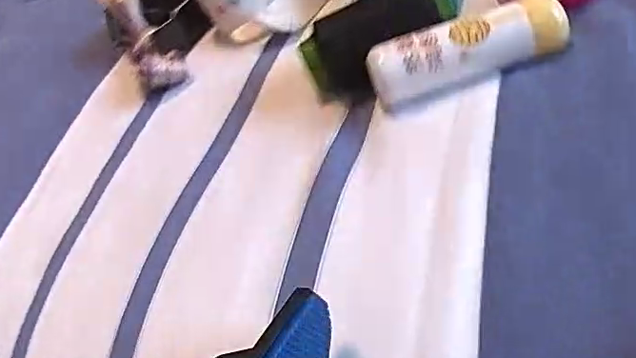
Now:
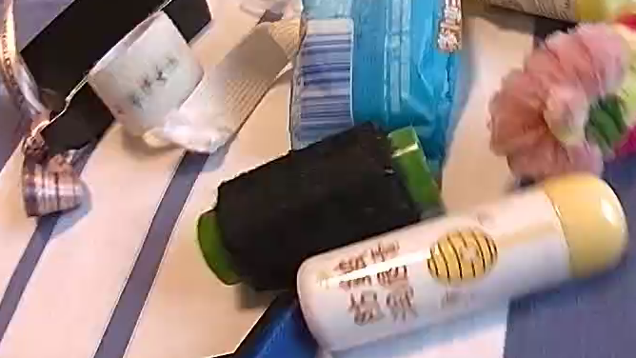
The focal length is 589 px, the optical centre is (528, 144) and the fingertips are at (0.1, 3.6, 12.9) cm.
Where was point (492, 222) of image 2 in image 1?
[487, 14]
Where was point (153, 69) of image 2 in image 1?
out of view
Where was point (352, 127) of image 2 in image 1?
out of view
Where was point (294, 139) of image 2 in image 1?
out of view
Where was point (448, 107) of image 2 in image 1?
out of view
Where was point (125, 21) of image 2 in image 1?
out of view
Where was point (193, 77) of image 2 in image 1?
out of view
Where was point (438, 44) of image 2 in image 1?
out of view
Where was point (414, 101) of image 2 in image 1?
out of view
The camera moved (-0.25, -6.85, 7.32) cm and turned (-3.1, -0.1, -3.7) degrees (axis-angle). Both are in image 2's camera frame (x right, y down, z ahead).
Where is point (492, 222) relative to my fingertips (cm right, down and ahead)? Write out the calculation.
In image 1: (487, 14)
Lens distortion: small
With the camera's turn undone = (487, 14) rotated by (3.1, 0.1, 3.7) degrees = (497, -22)
Parallax in y = -22 - 222 = -244 px
Pixels from centre = -22 - 144 = -166 px
Depth = (focal length × move down - pixels from centre × move ahead) / parallax = (589 × (-6.85) - (-166) × 7.32) / (-244) = (-4034.65 - (-1215.12)) / (-244) = -2819.53 / (-244) = 11.6 cm
Right of the camera = (x - centre x) × depth / focal length = (492 - 528) × 11.6 / 589 = -0.7 cm
Down from the camera = (y - centre y) × depth / focal length = (222 - 144) × 11.6 / 589 = 1.5 cm
From the fingertips = (right, down, depth) - fingertips = (-0.7, 1.5, 11.6) - (0.1, 3.6, 12.9) = (-0.8, -2.1, -1.3) cm
Between the fingers? no
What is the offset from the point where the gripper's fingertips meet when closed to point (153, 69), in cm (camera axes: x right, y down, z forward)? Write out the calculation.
In image 1: out of view, so can't triangulate
Depth ≈ 14.9 cm
Right of the camera ≈ -11.2 cm
Down from the camera ≈ -2.3 cm
From the fingertips = (right, down, depth) - fingertips = (-11.2, -2.3, 14.9) - (0.1, 3.6, 12.9) = (-11.3, -5.9, 2.0) cm
Between the fingers? no
